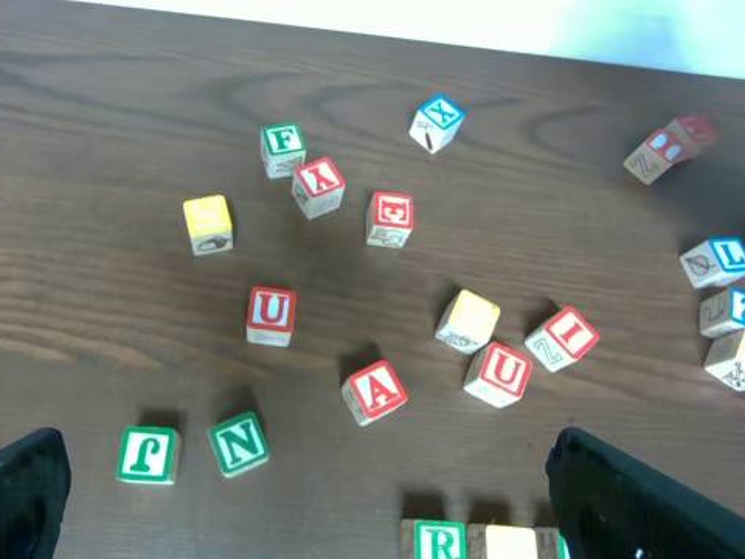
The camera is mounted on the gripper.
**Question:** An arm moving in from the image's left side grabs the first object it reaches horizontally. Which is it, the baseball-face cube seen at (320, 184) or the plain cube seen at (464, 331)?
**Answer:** the baseball-face cube

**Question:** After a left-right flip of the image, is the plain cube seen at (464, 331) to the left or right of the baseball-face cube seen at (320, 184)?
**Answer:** left

